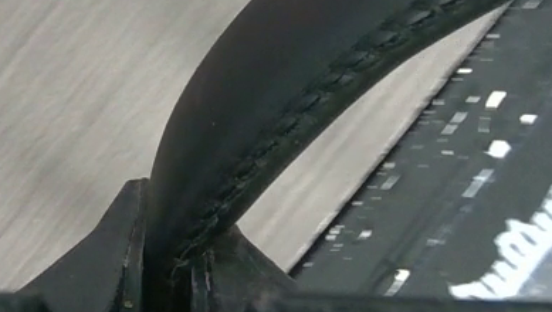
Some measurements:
**Question:** Give me the depth of the spot at [378, 48].
(A) 14.6 inches (B) 3.1 inches (C) 6.7 inches
**Answer:** B

**Question:** Tell me how far it is between the spot at [10, 213] and the spot at [473, 98].
(A) 25.3 inches (B) 12.5 inches (C) 51.3 inches (D) 6.1 inches
**Answer:** B

**Question:** Seen from the camera, which is farther off, the spot at [185, 307] or the spot at [40, 50]?
(A) the spot at [40, 50] (B) the spot at [185, 307]
**Answer:** A

